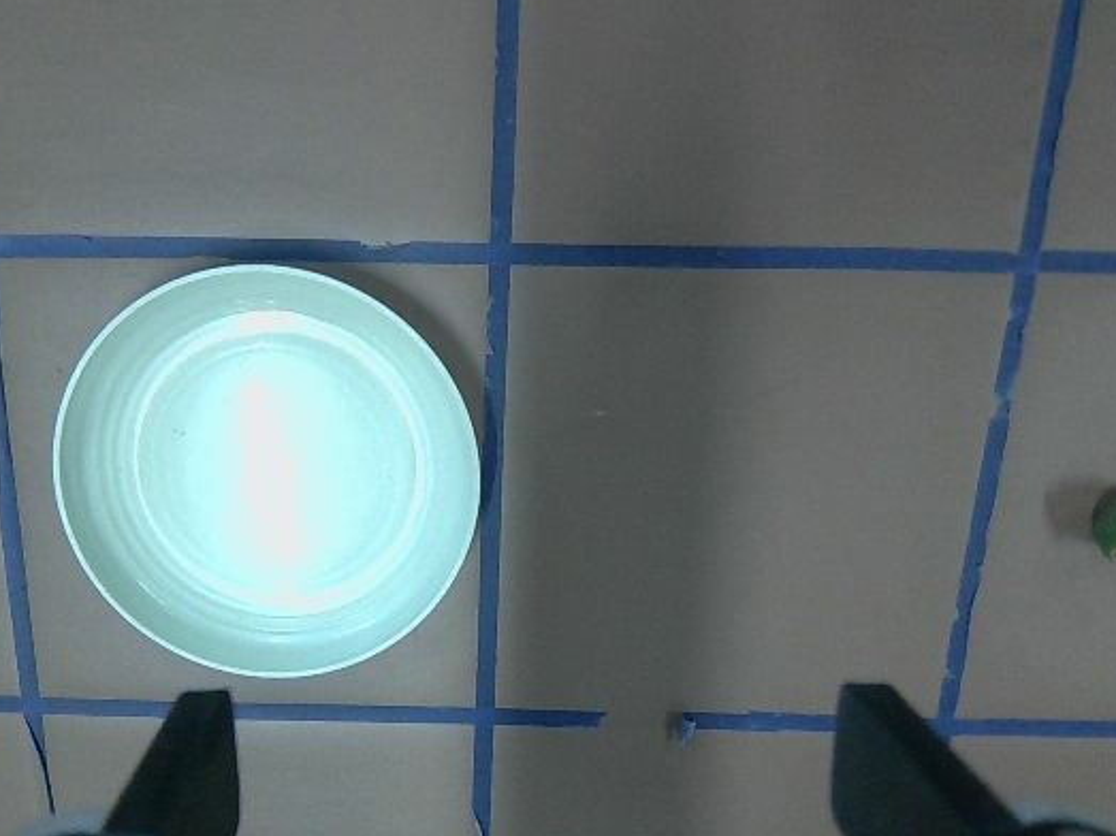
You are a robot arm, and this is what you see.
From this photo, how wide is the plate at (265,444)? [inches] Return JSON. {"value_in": 7.7}
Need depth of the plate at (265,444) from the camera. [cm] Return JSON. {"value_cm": 47.3}
